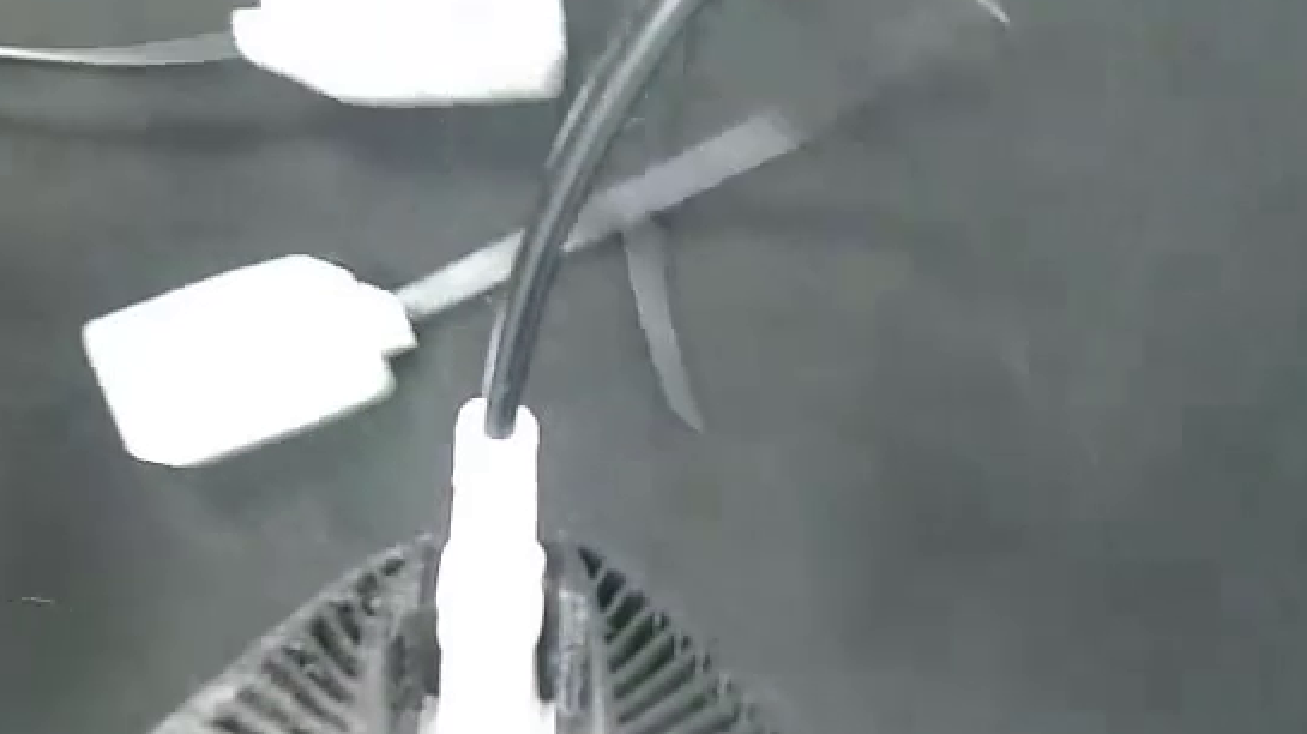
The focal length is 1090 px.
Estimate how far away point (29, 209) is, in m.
0.238
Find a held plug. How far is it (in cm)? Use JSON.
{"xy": [492, 696], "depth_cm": 11.9}
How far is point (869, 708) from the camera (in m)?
0.235
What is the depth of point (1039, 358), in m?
0.233
